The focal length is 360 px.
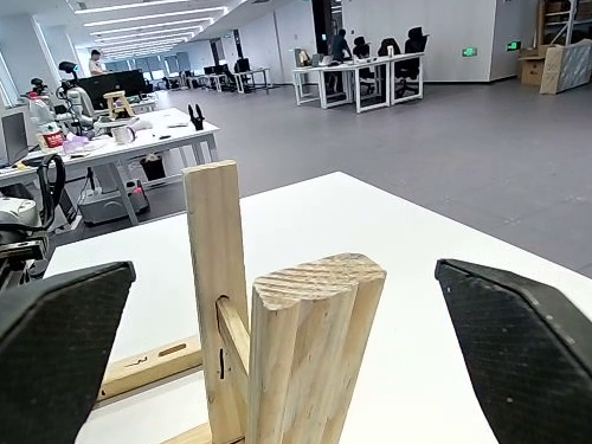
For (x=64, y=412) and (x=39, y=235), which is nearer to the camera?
(x=64, y=412)

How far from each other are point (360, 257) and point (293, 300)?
28 mm

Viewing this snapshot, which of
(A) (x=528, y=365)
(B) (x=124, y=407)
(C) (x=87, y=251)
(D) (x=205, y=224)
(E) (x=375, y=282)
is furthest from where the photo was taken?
(C) (x=87, y=251)

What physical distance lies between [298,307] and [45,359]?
58mm

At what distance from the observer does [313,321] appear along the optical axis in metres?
0.100

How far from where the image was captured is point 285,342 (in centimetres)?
10.0

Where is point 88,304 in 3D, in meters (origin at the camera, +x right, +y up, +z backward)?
(-0.046, -0.018, -0.076)

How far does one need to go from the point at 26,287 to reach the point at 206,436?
10.96 inches

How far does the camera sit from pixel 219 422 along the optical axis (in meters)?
0.271

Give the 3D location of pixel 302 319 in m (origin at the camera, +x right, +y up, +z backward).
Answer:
(0.002, -0.027, -0.099)

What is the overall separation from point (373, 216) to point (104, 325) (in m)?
0.658

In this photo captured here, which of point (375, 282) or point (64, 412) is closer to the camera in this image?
point (64, 412)

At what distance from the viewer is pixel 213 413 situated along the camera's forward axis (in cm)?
26.8

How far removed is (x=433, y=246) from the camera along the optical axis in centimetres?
57.0

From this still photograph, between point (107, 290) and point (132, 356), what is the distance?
0.373 meters

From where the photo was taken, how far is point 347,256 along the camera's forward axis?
11.3 cm

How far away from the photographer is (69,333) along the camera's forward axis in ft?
0.224

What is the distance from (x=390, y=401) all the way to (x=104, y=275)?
1.050ft

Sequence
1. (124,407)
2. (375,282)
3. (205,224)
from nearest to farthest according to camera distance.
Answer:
1. (375,282)
2. (205,224)
3. (124,407)

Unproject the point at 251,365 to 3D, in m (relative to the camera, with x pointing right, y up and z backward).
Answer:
(-0.014, -0.046, -0.112)

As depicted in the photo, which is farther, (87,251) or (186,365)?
(87,251)

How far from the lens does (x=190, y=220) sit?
0.761ft

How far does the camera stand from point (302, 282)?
4.03 inches
